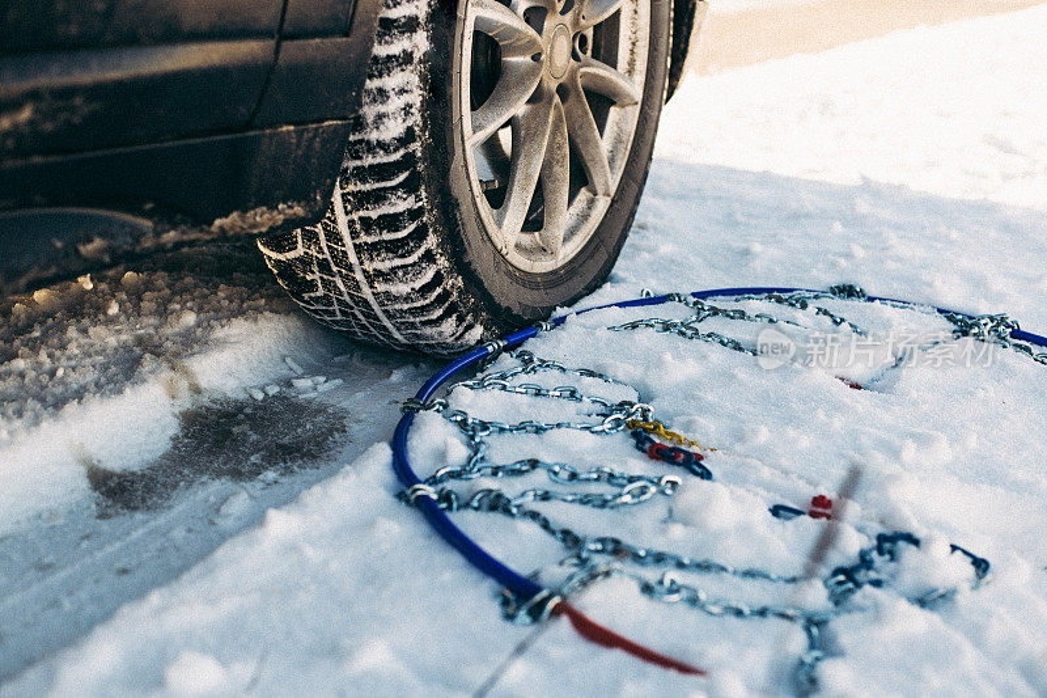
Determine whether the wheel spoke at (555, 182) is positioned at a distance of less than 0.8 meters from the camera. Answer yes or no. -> no
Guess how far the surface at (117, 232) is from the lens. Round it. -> Close to 0.8 meters.
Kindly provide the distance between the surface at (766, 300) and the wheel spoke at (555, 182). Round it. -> It comes to 0.3 meters.
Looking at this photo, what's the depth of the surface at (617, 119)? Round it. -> 1.3 meters, roughly.
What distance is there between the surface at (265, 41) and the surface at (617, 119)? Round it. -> About 0.6 meters apart.
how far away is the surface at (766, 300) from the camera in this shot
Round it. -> Close to 1.4 meters.
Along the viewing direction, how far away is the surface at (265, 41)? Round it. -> Around 0.8 meters.
